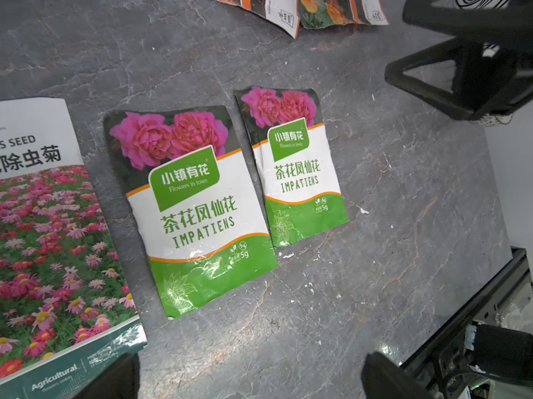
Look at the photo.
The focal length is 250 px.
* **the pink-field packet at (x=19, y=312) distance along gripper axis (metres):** 0.045
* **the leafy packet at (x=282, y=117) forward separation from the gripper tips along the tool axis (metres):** 0.206
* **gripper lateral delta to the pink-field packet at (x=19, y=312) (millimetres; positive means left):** +137
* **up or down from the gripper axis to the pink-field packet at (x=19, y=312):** down
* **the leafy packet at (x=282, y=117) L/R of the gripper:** right
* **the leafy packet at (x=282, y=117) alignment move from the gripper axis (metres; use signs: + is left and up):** -0.034, +0.064
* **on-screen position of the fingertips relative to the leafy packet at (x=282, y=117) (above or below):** below
